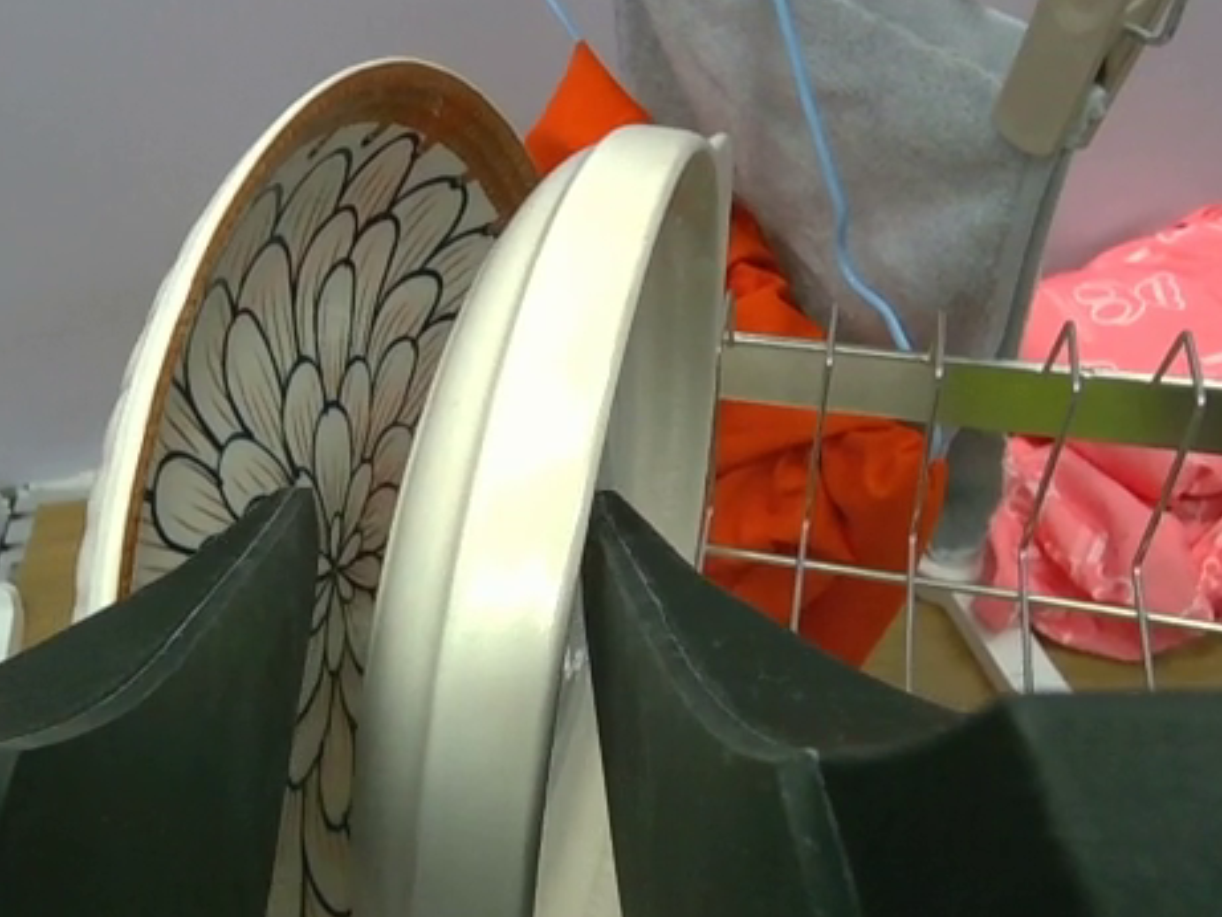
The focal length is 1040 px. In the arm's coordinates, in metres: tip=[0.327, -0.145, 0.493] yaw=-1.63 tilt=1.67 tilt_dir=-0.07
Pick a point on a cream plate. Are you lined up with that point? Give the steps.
Cream plate: at (547, 425)
Going straight down, the gripper lands at: (445, 517)
Error right in the image ≈ 0.016 m
Error up in the image ≈ -0.008 m (measured parallel to the ground, though from here the point appears above the landing spot)
Image right, in the arm's axes = (cos(yaw), sin(yaw)) = (cos(-1.63), sin(-1.63)) = (-0.059, -0.998)
Image up, in the arm's axes = (-sin(yaw), cos(yaw)) = (0.998, -0.059)
Move = error right × image right + error up × image up = 0.016 × (-0.059, -0.998) + (-0.008) × (0.998, -0.059) = (-0.009, -0.015) m
Target = tip + move = (0.327, -0.145) + (-0.009, -0.015) = (0.318, -0.160) m
Length of the move = √((-0.009)² + (-0.015)²) = 0.017 m
Lined up (within 0.02 m)? 0.017 < 0.02, so yes
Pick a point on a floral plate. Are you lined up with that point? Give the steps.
Floral plate: at (295, 322)
Going straight down, the gripper lands at: (445, 517)
Error right in the image ≈ -0.035 m
Error up in the image ≈ 0.065 m
Image right, in the arm's axes = (cos(yaw), sin(yaw)) = (cos(-1.63), sin(-1.63)) = (-0.059, -0.998)
Image up, in the arm's axes = (-sin(yaw), cos(yaw)) = (0.998, -0.059)
Move = error right × image right + error up × image up = -0.035 × (-0.059, -0.998) + 0.065 × (0.998, -0.059) = (0.067, 0.031) m
Target = tip + move = (0.327, -0.145) + (0.067, 0.031) = (0.394, -0.114) m
Length of the move = √(0.067² + 0.031²) = 0.074 m
Lined up (within 0.02 m)? 0.074 ≥ 0.02, so no
